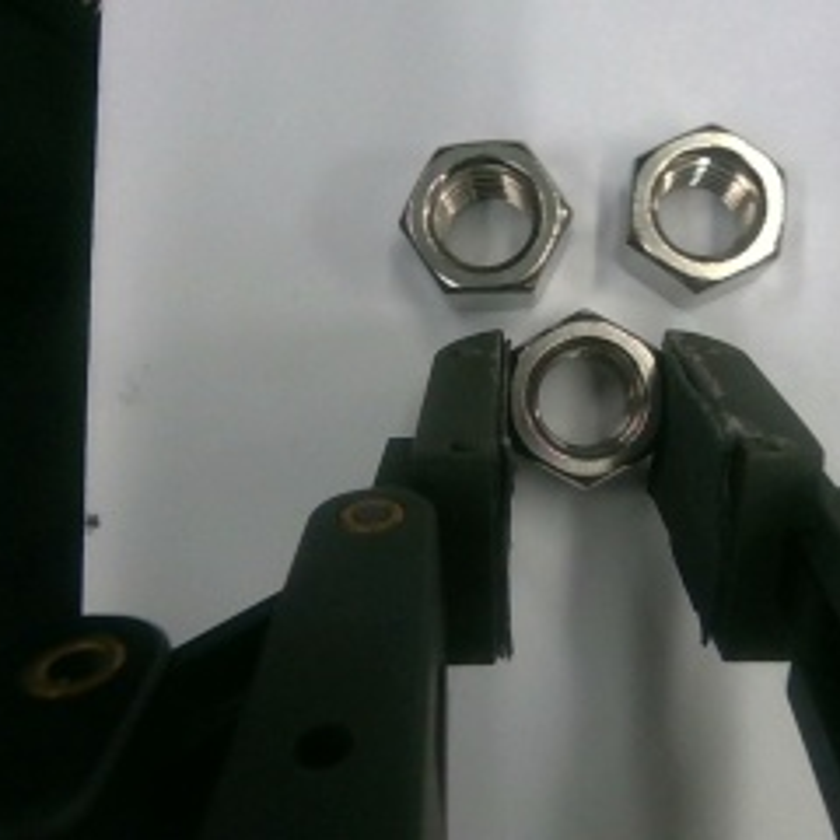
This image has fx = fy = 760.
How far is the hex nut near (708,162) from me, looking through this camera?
10.4 centimetres or so.
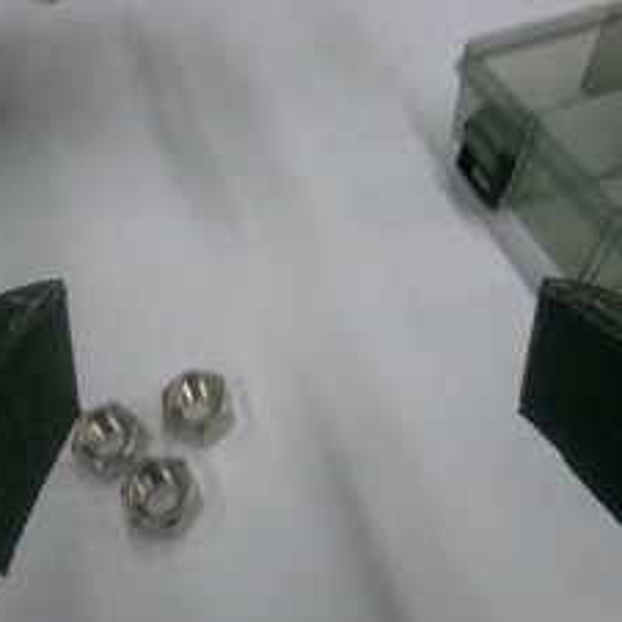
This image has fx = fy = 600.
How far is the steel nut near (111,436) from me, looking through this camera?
19.6 centimetres or so.
